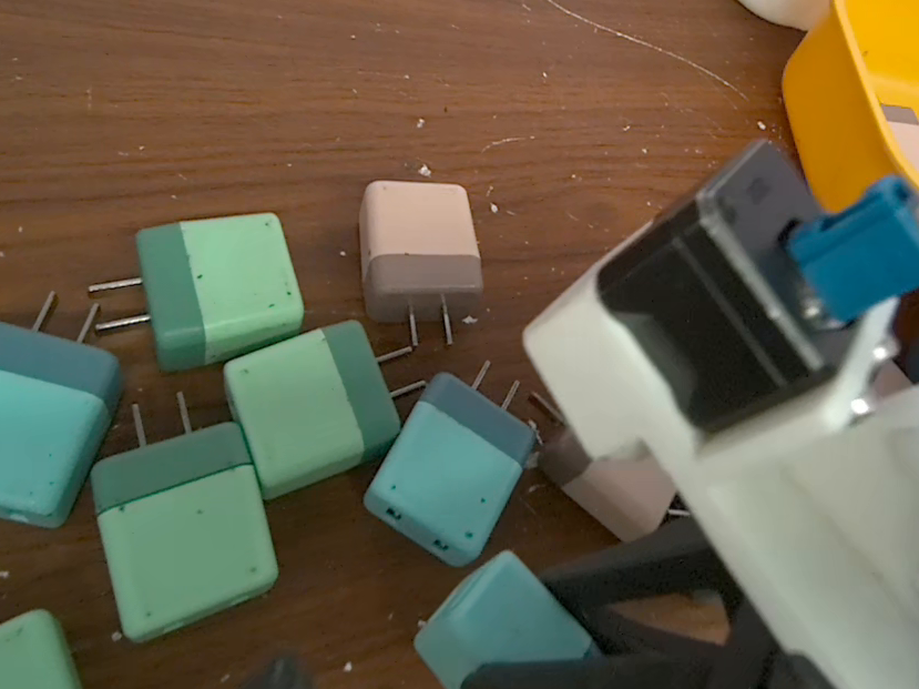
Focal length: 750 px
Is the breadth of the teal-blue plug at pixel (x=458, y=456) smaller than 0.08 m?
Answer:
Yes.
